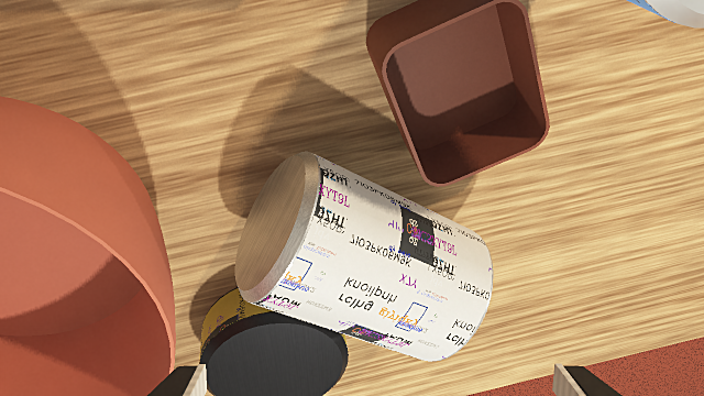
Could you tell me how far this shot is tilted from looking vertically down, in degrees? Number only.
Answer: 36
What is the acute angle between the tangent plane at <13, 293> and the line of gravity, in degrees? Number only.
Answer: 90
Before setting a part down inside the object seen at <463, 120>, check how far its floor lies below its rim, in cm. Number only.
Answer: 3.3
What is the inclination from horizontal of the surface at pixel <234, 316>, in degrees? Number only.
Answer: 89
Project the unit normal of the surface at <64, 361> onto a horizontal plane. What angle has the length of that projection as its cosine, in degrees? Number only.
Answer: 14
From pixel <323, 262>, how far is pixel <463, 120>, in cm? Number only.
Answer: 11.0
